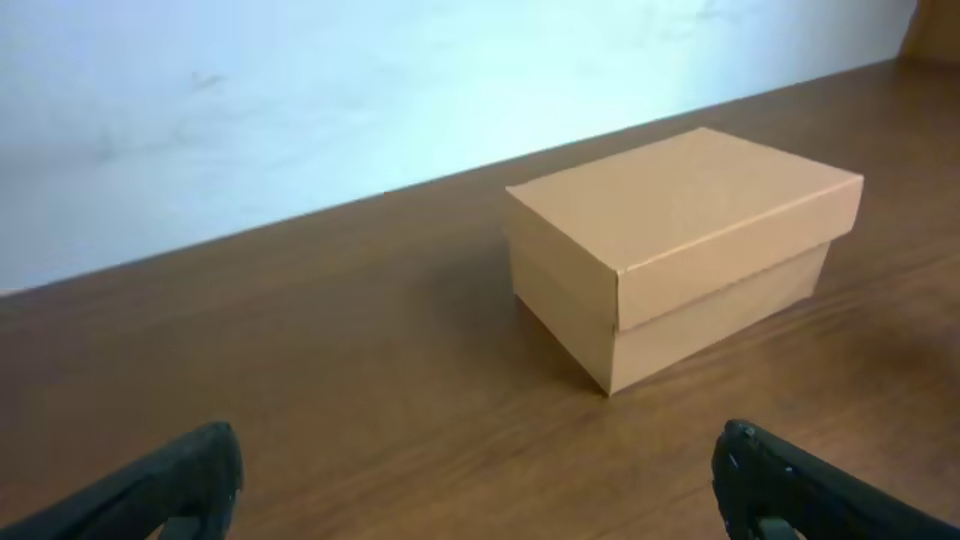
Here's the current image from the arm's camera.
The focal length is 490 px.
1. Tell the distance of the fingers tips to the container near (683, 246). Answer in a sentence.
The container near (683, 246) lies roughly 21.9 centimeters from the fingertips.
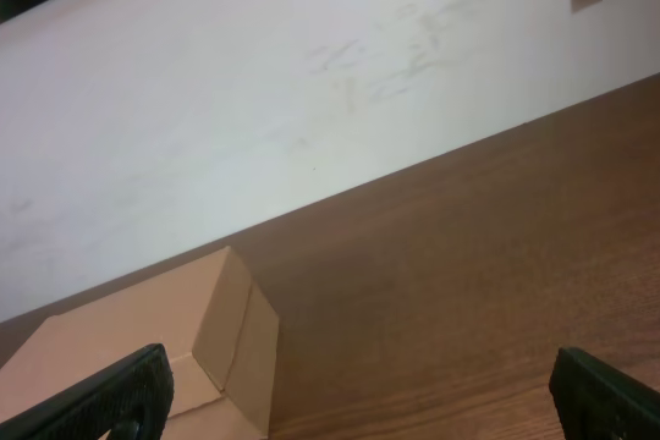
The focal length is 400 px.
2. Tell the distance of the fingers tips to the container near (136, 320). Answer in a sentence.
The container near (136, 320) lies roughly 28.3 centimeters from the fingertips.
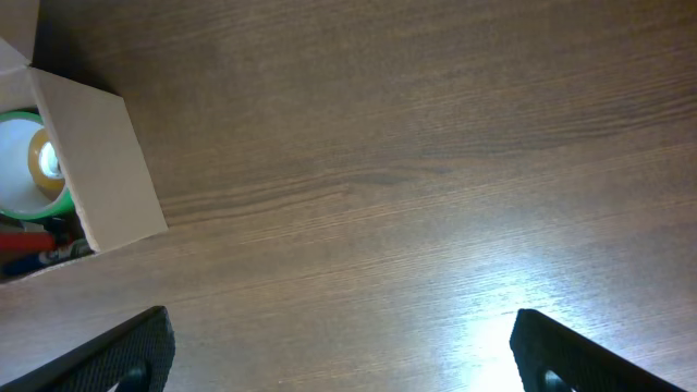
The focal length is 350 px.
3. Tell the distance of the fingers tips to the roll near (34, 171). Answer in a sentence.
The roll near (34, 171) lies roughly 38.1 centimeters from the fingertips.
